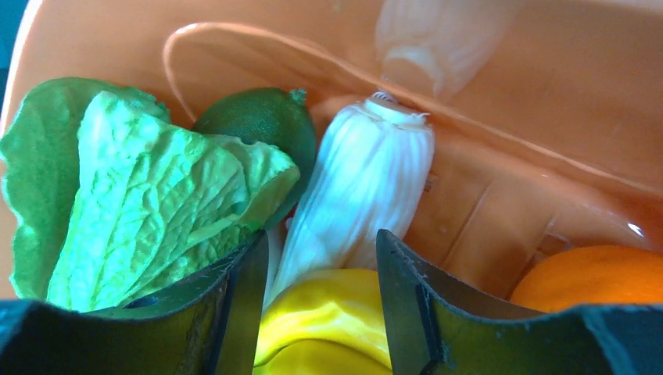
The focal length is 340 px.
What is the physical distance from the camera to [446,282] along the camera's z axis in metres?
0.089

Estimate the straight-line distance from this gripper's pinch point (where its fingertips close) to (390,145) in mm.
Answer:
50

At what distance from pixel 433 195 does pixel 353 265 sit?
0.070 meters

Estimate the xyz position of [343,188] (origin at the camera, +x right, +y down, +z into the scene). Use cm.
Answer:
(0.5, -0.1, 15.1)

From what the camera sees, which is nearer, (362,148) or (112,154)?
(112,154)

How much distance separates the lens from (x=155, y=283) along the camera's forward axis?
0.103 m

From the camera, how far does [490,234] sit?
18.3 cm

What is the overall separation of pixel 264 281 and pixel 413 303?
68 mm

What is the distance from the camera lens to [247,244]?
12.0 cm

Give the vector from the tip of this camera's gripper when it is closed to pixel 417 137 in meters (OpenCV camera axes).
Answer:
(0.042, -0.044, 0.002)

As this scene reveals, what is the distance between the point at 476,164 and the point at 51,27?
7.61 inches

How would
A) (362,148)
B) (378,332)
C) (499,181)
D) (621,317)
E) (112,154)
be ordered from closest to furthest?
(621,317)
(112,154)
(378,332)
(362,148)
(499,181)

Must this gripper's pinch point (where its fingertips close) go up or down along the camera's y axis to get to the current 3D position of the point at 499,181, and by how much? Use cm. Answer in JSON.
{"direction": "up", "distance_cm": 2.5}

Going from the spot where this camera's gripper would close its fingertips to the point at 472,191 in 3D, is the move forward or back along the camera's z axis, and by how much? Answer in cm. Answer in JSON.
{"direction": "forward", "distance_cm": 3.7}

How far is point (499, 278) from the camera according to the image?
0.181m

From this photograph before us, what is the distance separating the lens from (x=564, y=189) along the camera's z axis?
167 mm

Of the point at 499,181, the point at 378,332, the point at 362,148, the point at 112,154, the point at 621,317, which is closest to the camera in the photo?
the point at 621,317

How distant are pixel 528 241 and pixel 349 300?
0.351 ft

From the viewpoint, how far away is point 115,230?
9.8 cm

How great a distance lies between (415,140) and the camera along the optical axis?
15.1 cm

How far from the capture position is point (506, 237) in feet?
0.591

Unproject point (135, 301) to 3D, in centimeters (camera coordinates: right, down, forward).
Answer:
(-4.3, 2.5, 7.4)

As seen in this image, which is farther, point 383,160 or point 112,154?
point 383,160

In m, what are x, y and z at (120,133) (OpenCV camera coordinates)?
(-0.061, -0.016, 0.096)

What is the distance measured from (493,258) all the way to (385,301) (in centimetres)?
9.0

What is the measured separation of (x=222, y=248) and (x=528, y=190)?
0.497ft

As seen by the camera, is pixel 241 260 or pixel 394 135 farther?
pixel 394 135
